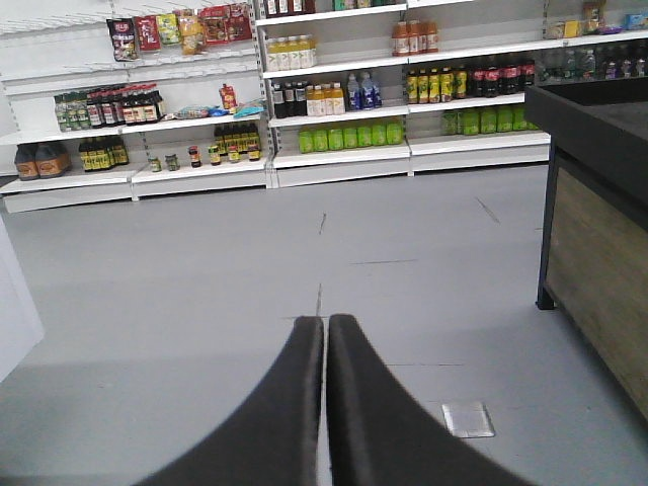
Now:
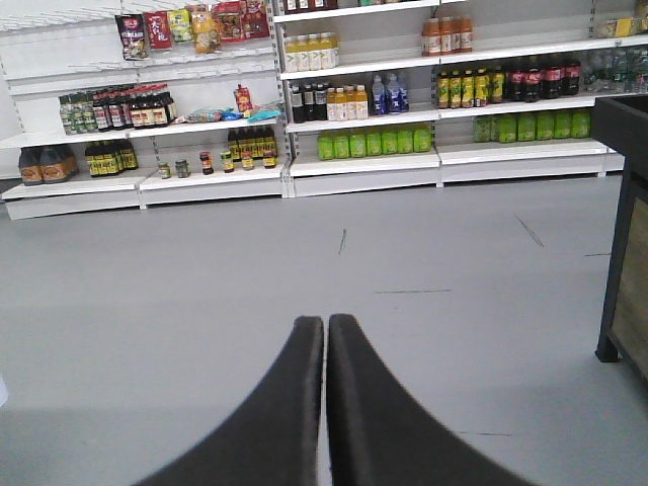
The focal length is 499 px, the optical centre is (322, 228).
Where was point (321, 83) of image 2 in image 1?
[300, 81]
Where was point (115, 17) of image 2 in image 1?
[107, 21]
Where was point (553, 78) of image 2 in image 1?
[510, 75]
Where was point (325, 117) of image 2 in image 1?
[305, 113]
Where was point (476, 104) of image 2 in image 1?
[442, 100]
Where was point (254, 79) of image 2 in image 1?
[238, 78]
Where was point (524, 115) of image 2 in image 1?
[486, 109]
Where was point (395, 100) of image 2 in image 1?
[369, 97]
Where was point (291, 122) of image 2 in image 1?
[273, 117]
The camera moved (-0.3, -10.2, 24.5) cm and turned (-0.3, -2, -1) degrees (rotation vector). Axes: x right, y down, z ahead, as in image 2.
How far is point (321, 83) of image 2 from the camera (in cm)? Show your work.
Same point in image 1: (300, 81)
Lens distortion: small
With the camera's turn undone = (300, 81) rotated by (0.3, 2, 1) degrees = (320, 78)
Disparity in y = 78 - 83 = -5 px, too small to triangulate
Depth ~ 295.8 cm
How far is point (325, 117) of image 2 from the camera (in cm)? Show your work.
Same point in image 1: (305, 113)
Lens distortion: small
With the camera's turn undone = (305, 113) rotated by (0.3, 2, 1) degrees = (324, 110)
Disparity in y = 110 - 117 = -7 px, too small to triangulate
Depth ~ 297.2 cm
